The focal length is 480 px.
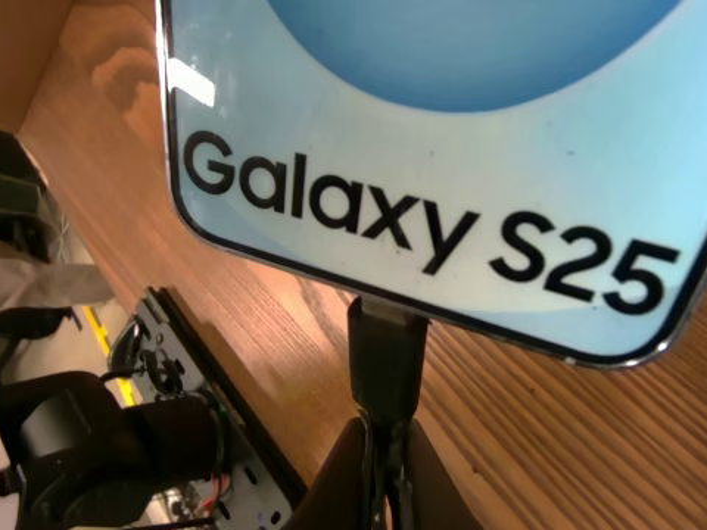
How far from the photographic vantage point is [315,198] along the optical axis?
6.2 cm

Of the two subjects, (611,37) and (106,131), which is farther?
(106,131)

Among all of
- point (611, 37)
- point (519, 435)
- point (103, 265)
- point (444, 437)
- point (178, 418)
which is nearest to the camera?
point (611, 37)

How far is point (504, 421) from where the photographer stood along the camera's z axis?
27.8 centimetres

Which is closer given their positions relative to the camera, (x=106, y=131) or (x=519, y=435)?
(x=519, y=435)

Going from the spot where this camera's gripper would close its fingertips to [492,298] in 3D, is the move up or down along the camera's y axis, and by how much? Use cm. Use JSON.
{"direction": "up", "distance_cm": 3.0}

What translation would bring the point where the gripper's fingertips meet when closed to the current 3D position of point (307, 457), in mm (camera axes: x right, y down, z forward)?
(-39, 106, 258)

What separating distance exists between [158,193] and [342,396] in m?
0.282

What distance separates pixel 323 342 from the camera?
0.354 meters

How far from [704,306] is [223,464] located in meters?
0.323

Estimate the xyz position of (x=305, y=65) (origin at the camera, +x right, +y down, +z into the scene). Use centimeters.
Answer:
(-0.5, -2.3, 5.6)

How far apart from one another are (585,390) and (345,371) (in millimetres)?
159

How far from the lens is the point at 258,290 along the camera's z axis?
0.394m

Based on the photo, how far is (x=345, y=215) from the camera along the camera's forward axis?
0.061m

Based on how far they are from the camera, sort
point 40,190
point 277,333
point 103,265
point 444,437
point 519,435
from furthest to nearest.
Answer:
point 40,190 → point 103,265 → point 277,333 → point 444,437 → point 519,435

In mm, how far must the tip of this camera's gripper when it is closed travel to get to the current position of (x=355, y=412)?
249

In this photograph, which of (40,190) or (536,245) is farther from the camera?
(40,190)

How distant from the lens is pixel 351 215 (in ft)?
0.201

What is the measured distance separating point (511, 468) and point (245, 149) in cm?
27.1

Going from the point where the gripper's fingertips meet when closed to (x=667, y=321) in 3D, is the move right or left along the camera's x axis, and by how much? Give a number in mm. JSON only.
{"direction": "right", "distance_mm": 29}

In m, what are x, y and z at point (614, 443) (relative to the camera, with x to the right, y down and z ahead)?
(0.139, 0.095, 0.244)

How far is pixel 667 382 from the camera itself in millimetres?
233

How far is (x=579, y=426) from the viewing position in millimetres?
255

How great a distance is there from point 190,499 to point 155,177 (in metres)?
0.300

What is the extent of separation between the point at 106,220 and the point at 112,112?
0.396 ft

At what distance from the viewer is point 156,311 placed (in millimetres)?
435

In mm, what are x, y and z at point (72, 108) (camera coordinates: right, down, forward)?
(-333, -187, 587)
